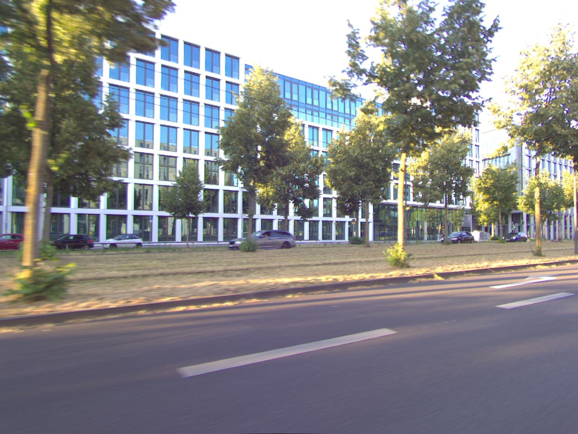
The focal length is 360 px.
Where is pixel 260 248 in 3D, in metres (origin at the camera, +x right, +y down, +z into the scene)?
(-1.74, 1.84, 21.47)

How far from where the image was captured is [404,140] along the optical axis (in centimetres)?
1113

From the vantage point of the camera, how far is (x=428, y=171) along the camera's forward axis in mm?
31904

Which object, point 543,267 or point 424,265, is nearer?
point 424,265

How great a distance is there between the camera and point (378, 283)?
351 inches

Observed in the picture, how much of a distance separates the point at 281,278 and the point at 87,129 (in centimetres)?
1223

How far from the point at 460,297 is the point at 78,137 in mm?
15421

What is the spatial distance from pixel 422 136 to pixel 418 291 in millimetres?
5379

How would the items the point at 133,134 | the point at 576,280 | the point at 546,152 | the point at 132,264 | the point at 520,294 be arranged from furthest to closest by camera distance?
the point at 133,134, the point at 546,152, the point at 132,264, the point at 576,280, the point at 520,294

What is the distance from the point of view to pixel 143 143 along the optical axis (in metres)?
40.3

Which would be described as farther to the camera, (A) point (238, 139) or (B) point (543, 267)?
(A) point (238, 139)

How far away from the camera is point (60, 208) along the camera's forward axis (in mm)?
35348

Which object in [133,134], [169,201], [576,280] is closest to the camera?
[576,280]

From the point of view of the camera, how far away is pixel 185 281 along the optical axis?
27.0ft

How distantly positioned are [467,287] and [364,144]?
69.4 ft

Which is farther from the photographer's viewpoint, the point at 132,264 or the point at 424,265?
the point at 132,264

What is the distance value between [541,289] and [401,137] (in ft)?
17.7

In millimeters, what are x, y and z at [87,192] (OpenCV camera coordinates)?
(-14109, -1614, 24623)

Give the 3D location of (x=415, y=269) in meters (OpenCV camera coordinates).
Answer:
(3.78, 1.50, 10.65)

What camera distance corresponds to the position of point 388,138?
10.7 metres

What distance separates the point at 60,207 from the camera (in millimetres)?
35351

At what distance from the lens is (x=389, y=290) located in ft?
26.4

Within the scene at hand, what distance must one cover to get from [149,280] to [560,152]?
20673mm
